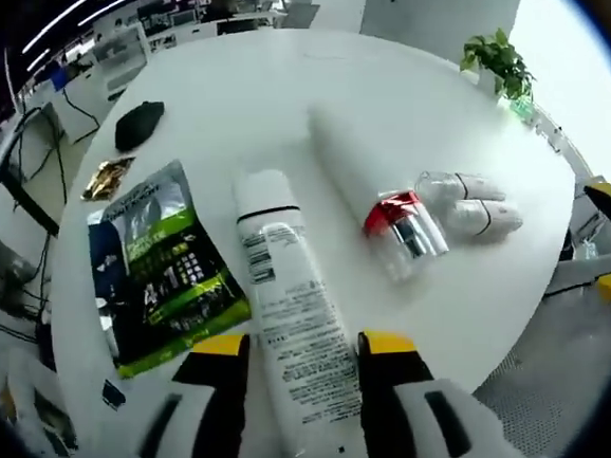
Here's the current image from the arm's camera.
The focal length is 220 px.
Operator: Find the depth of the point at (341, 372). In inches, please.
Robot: 3.6 in
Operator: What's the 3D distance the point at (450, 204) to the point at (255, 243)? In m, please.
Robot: 0.164 m
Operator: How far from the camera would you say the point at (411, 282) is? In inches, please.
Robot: 5.8 in
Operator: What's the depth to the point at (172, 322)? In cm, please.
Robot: 11.7 cm
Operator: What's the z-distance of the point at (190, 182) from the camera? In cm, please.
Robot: 17.9 cm
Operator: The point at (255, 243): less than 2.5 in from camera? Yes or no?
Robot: no
